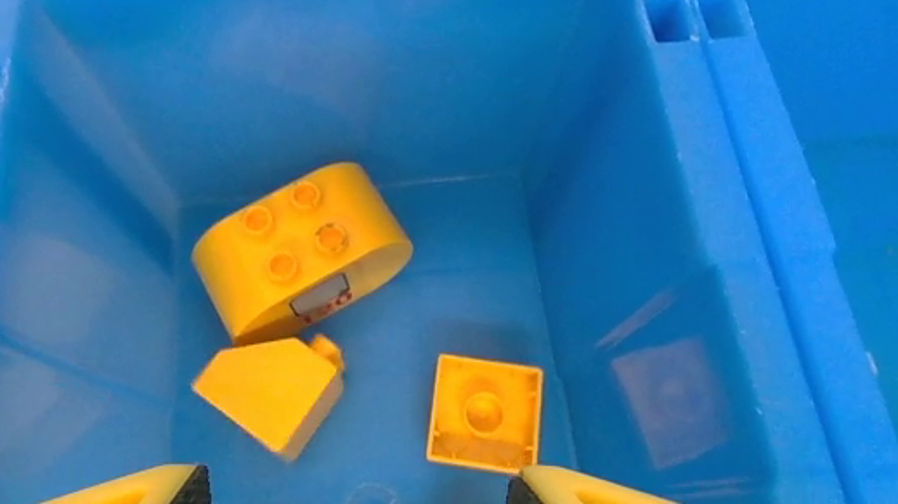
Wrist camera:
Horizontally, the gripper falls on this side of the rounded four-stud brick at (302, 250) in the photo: right
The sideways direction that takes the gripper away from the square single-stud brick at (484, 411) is left.
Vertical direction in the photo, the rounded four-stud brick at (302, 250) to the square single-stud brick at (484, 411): down.
